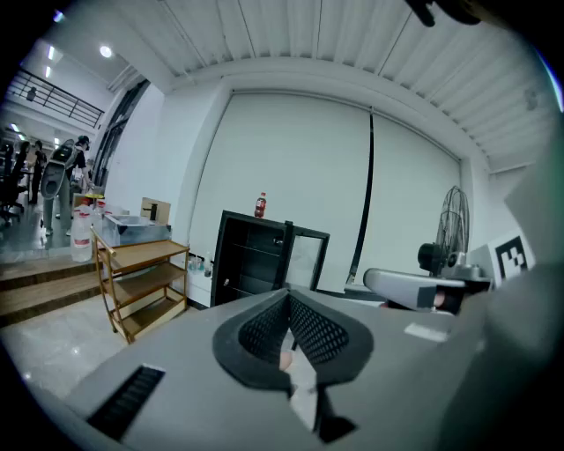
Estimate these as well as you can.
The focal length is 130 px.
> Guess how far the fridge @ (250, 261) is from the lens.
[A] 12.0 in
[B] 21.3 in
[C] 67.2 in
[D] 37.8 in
D
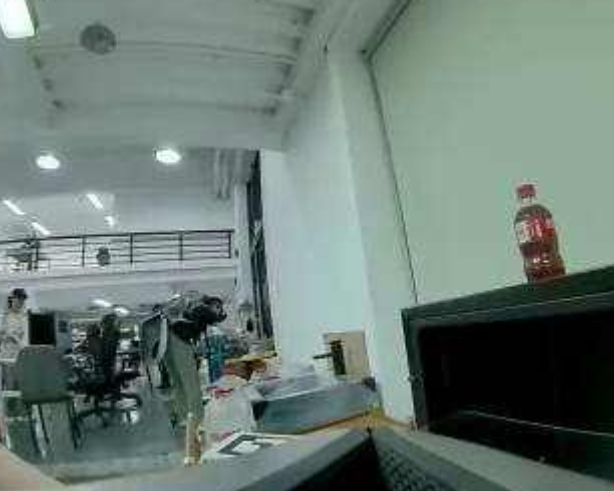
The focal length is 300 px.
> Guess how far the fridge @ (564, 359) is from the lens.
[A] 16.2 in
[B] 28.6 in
A
